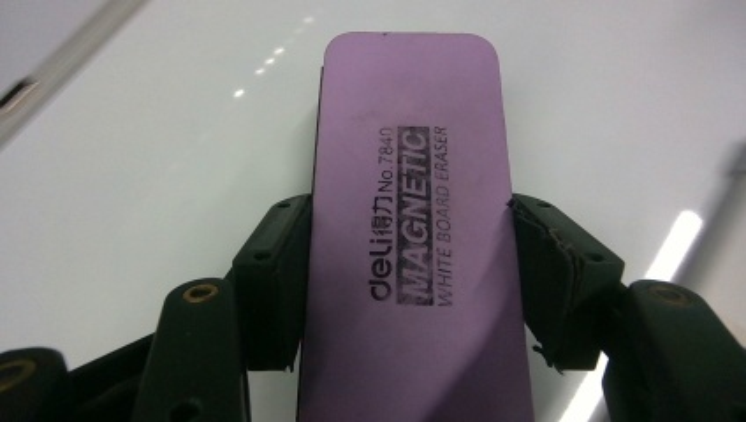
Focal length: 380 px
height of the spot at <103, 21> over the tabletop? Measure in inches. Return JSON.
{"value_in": 0.0}
